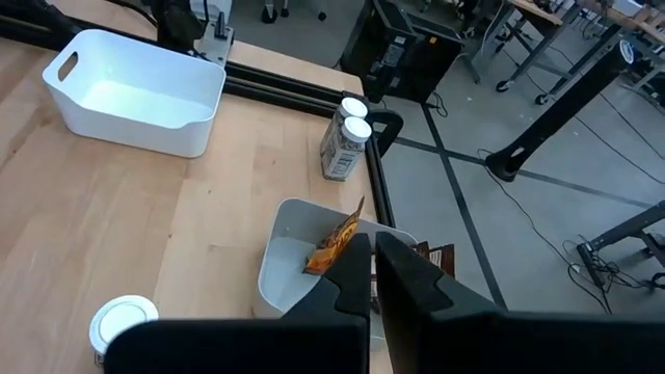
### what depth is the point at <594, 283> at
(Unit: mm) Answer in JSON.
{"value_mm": 2005}

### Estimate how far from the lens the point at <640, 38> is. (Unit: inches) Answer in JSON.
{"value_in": 144.8}

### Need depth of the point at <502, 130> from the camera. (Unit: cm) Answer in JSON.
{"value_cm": 283.7}

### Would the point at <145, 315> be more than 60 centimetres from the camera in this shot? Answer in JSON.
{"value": false}

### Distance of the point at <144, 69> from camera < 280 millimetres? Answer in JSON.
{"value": false}

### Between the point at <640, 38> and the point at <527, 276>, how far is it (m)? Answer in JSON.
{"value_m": 3.643}

